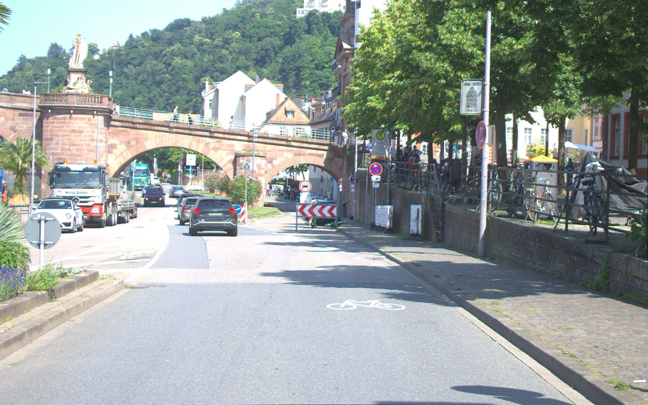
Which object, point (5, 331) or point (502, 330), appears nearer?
point (5, 331)

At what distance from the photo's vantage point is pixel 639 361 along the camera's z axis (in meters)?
9.54

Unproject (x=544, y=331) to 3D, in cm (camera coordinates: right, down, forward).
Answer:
(226, 134, 1172)

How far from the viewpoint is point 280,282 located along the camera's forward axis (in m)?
19.2

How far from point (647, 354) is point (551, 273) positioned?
10.2 m

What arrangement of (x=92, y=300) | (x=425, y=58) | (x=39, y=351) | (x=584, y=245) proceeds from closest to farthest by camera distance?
(x=39, y=351) < (x=92, y=300) < (x=584, y=245) < (x=425, y=58)

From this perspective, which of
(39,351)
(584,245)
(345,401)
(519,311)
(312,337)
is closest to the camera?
(345,401)

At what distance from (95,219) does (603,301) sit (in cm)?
3879

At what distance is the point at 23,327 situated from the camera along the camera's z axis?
11.3 m

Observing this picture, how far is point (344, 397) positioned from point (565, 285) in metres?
10.0

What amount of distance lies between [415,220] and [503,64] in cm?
1669

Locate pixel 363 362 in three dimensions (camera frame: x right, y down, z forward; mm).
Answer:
(365, 1422, 10099)

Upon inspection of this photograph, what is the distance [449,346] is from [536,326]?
138 cm

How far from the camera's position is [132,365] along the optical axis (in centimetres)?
990

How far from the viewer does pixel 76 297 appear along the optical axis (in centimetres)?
1478

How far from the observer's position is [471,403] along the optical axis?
8.13 m

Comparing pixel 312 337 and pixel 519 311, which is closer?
pixel 312 337

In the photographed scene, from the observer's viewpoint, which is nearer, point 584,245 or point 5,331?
point 5,331

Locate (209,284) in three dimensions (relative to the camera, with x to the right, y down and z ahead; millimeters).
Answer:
(-1843, 1397, 18971)

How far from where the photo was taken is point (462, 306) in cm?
1555

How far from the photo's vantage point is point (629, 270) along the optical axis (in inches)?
600

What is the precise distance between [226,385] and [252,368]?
847 millimetres

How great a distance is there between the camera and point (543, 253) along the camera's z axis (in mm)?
20599
